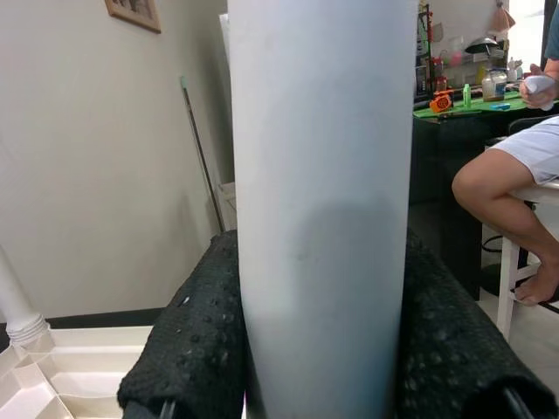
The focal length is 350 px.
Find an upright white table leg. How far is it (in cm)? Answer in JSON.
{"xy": [318, 175], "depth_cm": 5.5}
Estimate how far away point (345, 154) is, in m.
0.055
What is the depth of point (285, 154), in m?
0.056
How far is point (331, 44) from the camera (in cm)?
5.3
